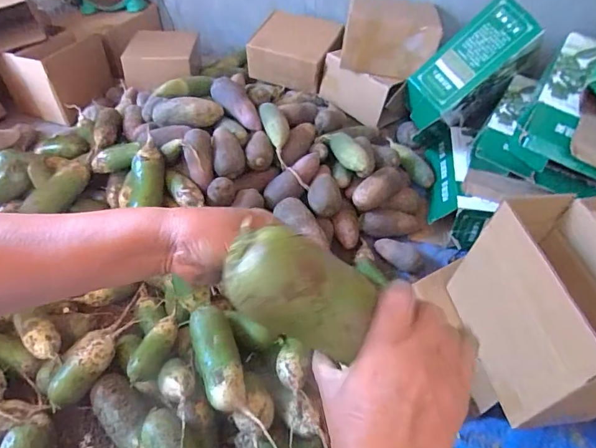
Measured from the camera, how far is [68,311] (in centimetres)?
84.5

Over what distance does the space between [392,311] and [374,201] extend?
0.745m

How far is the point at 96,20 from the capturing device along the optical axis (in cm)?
151.5

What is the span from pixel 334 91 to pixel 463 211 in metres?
0.569

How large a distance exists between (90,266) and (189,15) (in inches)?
62.89

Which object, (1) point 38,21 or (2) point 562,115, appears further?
(1) point 38,21

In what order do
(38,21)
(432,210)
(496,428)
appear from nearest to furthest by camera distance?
1. (496,428)
2. (432,210)
3. (38,21)

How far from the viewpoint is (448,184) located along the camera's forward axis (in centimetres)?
103.3

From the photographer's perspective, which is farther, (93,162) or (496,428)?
(93,162)

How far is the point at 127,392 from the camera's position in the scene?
705 mm

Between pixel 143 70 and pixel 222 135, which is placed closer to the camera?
pixel 222 135

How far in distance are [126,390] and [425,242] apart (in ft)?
2.439

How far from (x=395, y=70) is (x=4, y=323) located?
1.147 meters

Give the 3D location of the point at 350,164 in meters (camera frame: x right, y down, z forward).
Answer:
(0.126, -0.145, 1.025)

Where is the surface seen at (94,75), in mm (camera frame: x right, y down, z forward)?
(-701, -508, 1395)

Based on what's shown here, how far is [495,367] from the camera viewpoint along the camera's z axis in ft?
2.182

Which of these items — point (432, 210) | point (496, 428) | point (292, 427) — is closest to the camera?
point (292, 427)

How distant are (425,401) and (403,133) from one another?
1.064 metres

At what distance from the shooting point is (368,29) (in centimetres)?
111.8

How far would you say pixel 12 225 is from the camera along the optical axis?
306 mm

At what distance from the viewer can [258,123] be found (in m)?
1.098

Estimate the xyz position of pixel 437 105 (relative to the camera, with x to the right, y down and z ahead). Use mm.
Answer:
(337, -288, 1040)

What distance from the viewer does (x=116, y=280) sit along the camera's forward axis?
330 millimetres
